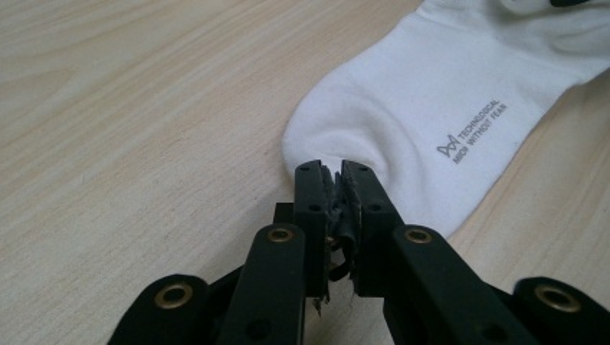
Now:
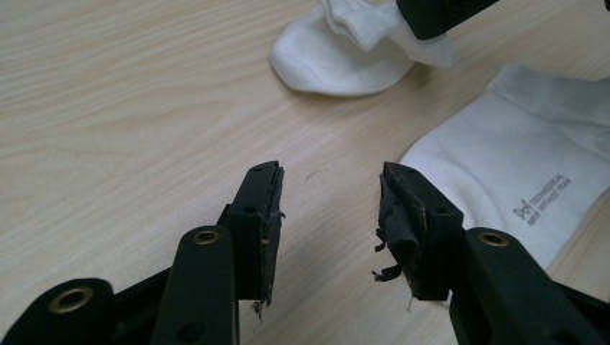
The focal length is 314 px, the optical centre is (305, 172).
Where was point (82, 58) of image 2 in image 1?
out of view
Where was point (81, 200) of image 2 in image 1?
out of view
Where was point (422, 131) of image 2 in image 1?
[330, 68]
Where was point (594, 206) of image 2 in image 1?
[532, 131]
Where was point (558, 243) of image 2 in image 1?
[488, 180]
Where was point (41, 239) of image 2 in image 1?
out of view
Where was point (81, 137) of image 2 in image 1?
out of view
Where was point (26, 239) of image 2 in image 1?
out of view
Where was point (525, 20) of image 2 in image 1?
out of view
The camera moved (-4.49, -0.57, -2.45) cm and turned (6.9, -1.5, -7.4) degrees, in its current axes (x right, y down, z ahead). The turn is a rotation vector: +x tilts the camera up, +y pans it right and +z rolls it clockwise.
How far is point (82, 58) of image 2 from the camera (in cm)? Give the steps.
Same point in image 1: out of view, so can't triangulate
Depth by eye ≈ 16.8 cm
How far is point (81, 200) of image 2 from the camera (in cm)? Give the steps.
Same point in image 1: out of view, so can't triangulate
Depth by eye ≈ 12.7 cm
